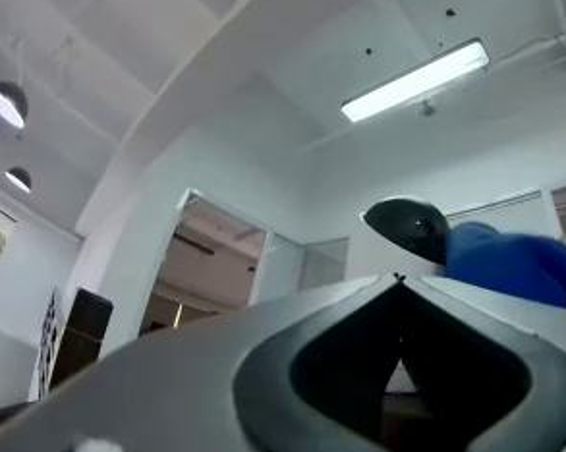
I want to know how far the point at x=250, y=97 is from the camera. In centimeters, please. Leave out the unit. 329
How far does the point at x=170, y=22 lie from the point of view of this shot (centimeters)? Leave out the unit. 249
Tell me the distance between the camera and the point at x=313, y=6. In centimeters, please. Leave out the unit. 73
How much is the distance from the point at x=563, y=105 to the point at x=524, y=45 (centimeters)? Leave out the unit. 66
In this picture, how far from the camera is the point at x=524, y=45 (centimeters)? Leave out the unit. 156
What's the depth to the point at x=563, y=105 (centimeters)? Leave out the unit. 148
Distance from the point at x=250, y=97 to the point at x=257, y=178 (centimeters)? Leave out the unit. 95
Can you tell how much farther the camera is from the point at x=257, y=178 than from the point at x=178, y=155 (centimeters)? Leave out the unit. 47
